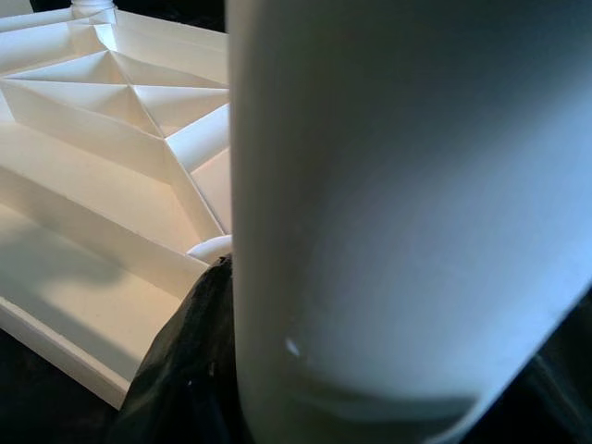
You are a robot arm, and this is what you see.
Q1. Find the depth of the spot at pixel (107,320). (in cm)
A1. About 14cm from the camera.

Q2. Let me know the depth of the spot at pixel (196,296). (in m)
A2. Its depth is about 0.07m.

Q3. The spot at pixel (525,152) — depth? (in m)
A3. Around 0.05m.

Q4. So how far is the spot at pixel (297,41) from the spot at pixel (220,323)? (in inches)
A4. Close to 2in.

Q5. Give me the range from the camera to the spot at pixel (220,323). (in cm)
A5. The camera is 6cm from the spot at pixel (220,323).

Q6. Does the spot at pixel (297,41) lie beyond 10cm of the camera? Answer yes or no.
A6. No

